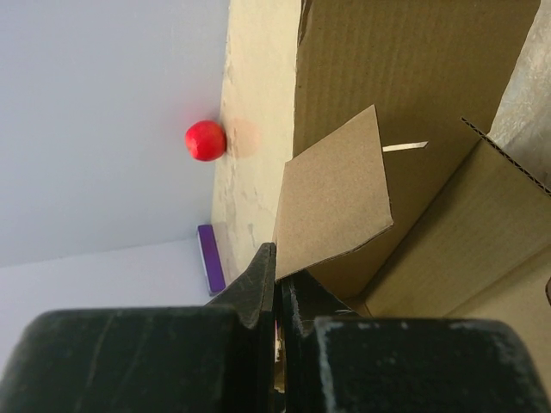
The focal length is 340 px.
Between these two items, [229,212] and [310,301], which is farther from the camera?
[229,212]

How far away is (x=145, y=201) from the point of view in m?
0.80

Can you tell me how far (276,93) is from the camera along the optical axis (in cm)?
39.6

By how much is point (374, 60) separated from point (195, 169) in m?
0.70

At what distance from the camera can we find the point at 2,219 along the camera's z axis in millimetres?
687

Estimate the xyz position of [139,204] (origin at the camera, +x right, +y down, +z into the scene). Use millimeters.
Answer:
(-337, -18, 794)

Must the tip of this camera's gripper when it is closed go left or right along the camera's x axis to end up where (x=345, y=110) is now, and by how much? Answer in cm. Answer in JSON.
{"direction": "right", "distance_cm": 2.5}

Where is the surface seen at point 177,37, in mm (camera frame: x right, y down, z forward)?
(-165, -275, 529)

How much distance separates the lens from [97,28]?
480 millimetres

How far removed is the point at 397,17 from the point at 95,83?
56.7cm

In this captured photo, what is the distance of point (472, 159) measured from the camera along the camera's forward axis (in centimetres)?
17.0

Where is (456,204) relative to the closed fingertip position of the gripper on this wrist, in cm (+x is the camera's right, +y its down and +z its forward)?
(9.7, -2.2, 3.5)

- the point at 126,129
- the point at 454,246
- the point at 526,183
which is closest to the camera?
the point at 526,183

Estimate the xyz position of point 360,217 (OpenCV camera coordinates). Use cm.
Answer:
(1.9, 0.1, 8.3)

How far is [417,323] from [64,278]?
0.98 m

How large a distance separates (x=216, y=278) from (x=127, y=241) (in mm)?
256

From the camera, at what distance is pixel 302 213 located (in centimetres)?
10.2

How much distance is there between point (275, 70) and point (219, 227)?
51.6 cm

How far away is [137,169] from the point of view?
0.71 meters

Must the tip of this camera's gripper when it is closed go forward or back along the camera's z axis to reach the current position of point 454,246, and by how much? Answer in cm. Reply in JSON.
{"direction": "forward", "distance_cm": 4.1}

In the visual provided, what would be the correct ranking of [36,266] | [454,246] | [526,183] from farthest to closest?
[36,266] > [454,246] > [526,183]

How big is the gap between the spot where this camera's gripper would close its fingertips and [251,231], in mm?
429

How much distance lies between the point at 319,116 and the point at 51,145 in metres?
0.64

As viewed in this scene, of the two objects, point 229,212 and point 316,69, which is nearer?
point 316,69

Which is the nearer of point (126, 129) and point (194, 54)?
point (194, 54)

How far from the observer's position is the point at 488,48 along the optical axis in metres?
0.13

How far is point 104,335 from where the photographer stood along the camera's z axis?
3.2 cm
